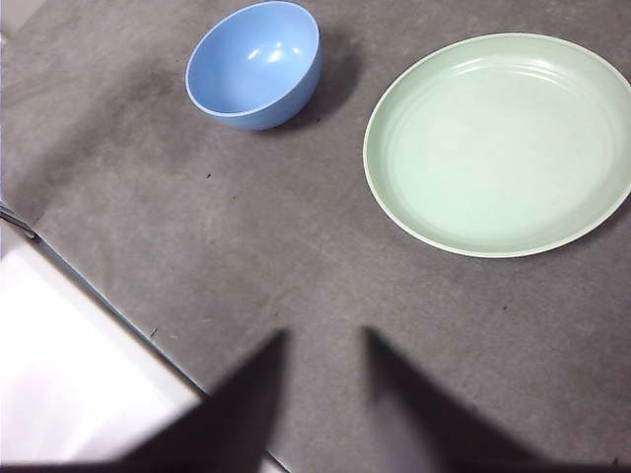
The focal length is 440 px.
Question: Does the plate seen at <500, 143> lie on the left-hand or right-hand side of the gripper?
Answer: I'm going with right.

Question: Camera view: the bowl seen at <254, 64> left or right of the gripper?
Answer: Left, judging by the image.

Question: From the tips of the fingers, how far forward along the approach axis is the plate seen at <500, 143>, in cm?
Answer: Approx. 25.7 centimeters.

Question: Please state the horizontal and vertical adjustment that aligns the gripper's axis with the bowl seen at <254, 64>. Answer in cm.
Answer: The gripper should go 7.2 centimeters to the left and 7.0 centimeters up.

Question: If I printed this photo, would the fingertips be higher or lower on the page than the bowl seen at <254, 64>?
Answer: The fingertips are lower in the photo.

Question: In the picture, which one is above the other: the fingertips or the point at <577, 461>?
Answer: In the picture, the fingertips are above the point at <577, 461>.

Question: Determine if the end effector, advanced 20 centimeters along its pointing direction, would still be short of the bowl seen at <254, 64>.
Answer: yes

